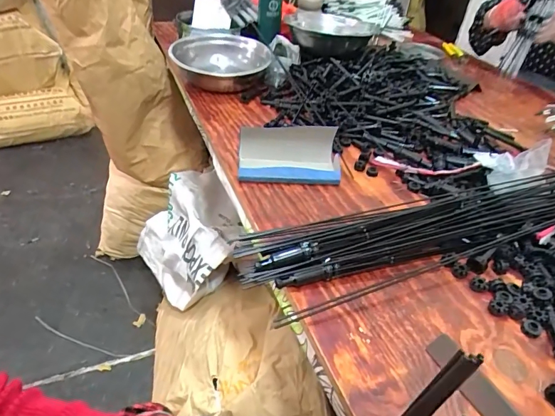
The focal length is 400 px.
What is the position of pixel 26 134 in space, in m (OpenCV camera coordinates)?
(-1.388, -0.408, 2.237)

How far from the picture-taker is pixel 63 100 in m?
2.28

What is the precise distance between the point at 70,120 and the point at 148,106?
4.675ft

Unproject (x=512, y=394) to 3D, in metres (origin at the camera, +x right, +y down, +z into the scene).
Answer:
(0.228, 0.181, 0.392)

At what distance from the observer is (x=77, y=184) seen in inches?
78.40

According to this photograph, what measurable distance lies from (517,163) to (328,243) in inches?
12.35

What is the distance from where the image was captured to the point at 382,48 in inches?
43.82

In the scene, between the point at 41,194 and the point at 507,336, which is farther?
the point at 41,194

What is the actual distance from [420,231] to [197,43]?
782 mm

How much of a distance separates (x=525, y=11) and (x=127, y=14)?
42.01 inches

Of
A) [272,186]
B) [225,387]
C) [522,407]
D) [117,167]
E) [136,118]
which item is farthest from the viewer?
[117,167]

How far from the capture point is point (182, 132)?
1.28 metres

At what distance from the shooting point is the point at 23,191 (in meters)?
1.96

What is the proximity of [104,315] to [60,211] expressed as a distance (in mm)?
686

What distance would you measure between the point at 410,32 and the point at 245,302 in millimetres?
1072

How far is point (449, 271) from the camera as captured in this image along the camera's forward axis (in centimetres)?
50.8

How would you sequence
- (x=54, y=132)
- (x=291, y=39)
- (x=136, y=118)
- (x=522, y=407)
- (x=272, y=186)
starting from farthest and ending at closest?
(x=54, y=132) > (x=136, y=118) > (x=291, y=39) > (x=272, y=186) > (x=522, y=407)

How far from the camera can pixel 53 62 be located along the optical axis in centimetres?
218.9

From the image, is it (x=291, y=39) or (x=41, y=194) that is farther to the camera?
(x=41, y=194)

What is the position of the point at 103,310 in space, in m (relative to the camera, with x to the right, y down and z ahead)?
(-0.596, 0.350, 1.385)

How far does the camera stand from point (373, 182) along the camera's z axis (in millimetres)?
666

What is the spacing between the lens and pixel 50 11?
3.157 feet
